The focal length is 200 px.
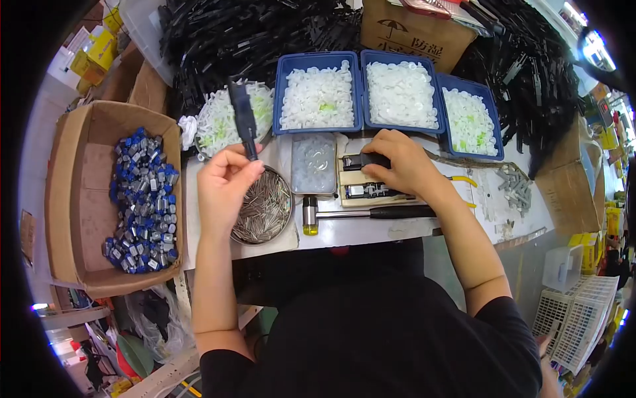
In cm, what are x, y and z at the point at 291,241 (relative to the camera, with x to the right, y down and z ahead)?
(-6.7, 6.4, 33.0)

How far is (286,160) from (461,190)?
13.24 inches

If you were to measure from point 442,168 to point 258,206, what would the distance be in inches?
13.51

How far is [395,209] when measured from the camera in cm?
32.5

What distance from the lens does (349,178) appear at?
325mm

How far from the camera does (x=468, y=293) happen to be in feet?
0.892

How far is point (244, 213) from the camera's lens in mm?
334

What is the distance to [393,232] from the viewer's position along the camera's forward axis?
0.331 meters

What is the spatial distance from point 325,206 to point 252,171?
14.7 centimetres

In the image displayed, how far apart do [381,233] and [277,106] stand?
275mm

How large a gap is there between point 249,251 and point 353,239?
0.594 ft

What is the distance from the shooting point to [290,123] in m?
0.312

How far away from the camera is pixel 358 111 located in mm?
303

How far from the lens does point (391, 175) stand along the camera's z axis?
0.275 m

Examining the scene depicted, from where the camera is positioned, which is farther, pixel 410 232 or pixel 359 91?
pixel 410 232

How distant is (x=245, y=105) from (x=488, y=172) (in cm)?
45.4

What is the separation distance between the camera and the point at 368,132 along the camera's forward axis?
354 mm

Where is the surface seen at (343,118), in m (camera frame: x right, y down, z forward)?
(0.018, -0.139, 0.318)

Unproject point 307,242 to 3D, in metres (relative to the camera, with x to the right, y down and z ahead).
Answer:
(-0.041, 0.066, 0.336)
